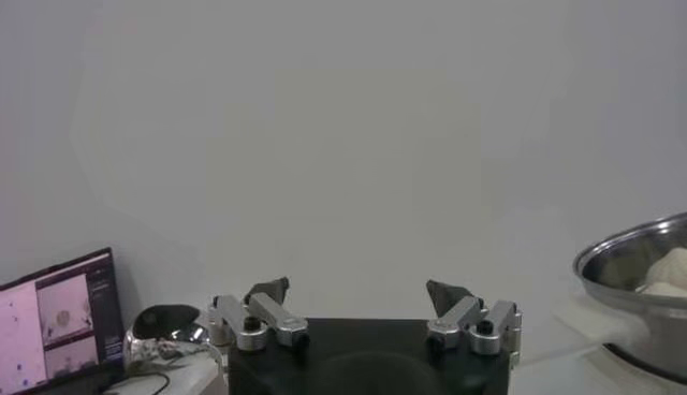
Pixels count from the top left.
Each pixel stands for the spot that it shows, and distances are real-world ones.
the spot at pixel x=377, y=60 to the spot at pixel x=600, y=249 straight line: 48 centimetres.
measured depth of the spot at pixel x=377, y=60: 67 centimetres.
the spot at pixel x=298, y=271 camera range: 71 centimetres.
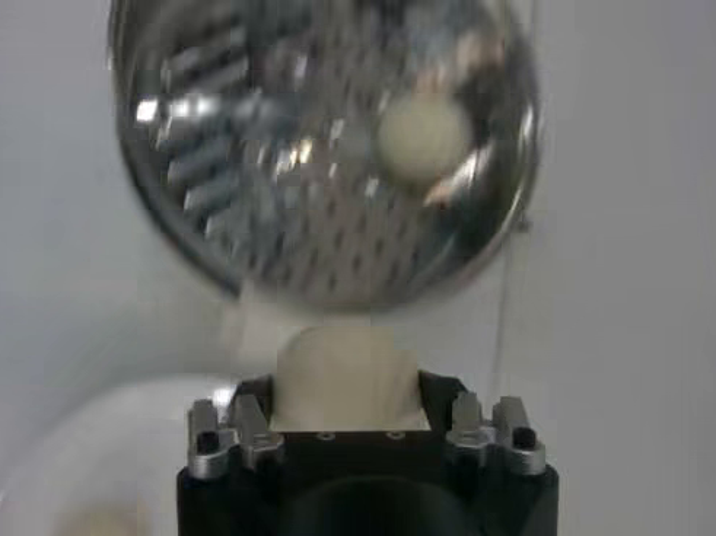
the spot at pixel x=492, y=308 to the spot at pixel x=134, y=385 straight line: 40 centimetres.
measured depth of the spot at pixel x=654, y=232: 60 centimetres.
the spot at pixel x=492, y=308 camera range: 58 centimetres.
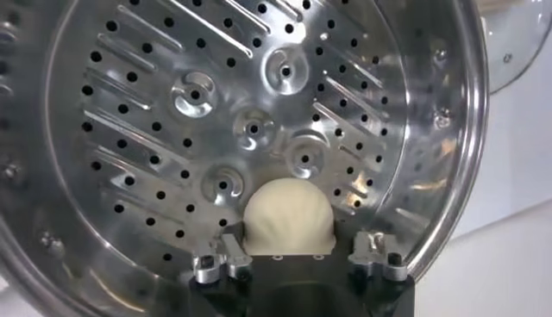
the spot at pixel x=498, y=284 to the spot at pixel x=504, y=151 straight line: 24 centimetres.
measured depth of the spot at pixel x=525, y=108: 48 centimetres.
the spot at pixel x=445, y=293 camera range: 47 centimetres.
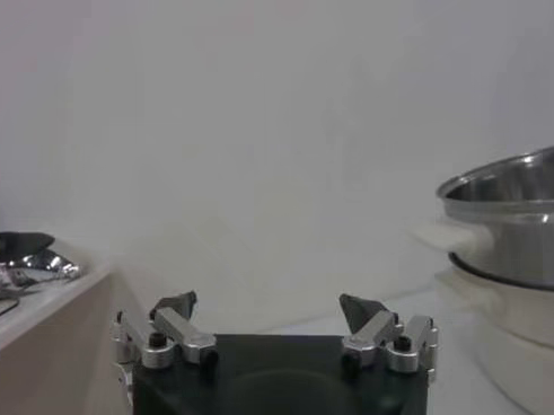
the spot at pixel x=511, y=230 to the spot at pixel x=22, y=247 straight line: 71 centimetres.
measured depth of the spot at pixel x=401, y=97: 66 centimetres.
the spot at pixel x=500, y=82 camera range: 65 centimetres.
